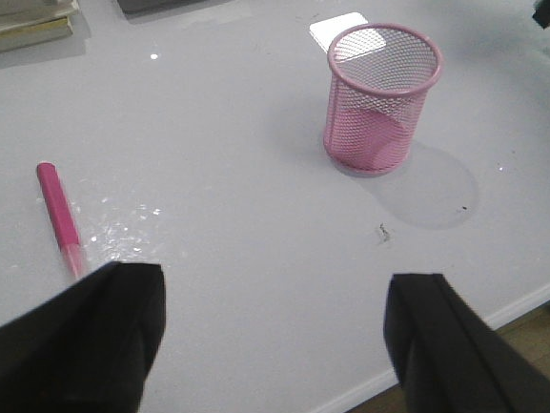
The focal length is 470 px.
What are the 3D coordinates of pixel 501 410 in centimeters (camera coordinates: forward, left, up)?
(7.1, -3.4, -3.0)

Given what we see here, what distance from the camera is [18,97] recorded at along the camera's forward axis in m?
0.48

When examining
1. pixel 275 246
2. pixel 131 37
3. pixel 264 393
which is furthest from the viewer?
pixel 131 37

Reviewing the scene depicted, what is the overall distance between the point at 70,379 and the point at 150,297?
0.03 metres

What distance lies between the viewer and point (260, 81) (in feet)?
1.62

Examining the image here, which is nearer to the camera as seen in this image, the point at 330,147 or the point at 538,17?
the point at 330,147

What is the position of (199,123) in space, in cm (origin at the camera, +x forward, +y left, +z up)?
(45.9, 7.4, 8.2)

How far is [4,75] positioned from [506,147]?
51.5 cm

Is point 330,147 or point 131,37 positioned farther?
point 131,37

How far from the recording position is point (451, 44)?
53.0 centimetres

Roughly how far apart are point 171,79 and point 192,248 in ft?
0.69

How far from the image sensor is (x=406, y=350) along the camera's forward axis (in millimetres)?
96

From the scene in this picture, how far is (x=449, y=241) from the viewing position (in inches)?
15.03

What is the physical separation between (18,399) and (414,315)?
2.73 inches

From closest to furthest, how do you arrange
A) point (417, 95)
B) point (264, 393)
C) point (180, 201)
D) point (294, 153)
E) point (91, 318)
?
point (91, 318) < point (264, 393) < point (417, 95) < point (180, 201) < point (294, 153)

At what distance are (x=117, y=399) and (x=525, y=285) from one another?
14.01 inches

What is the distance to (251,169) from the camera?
42.6 centimetres

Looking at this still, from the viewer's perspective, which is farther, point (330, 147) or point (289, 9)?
point (289, 9)

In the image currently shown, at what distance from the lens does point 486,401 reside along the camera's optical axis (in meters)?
0.07

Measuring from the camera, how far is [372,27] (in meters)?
0.39

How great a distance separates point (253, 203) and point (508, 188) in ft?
0.74

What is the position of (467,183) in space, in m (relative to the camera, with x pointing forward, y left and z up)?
(0.416, -0.172, 0.020)

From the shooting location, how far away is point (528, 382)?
2.92 inches
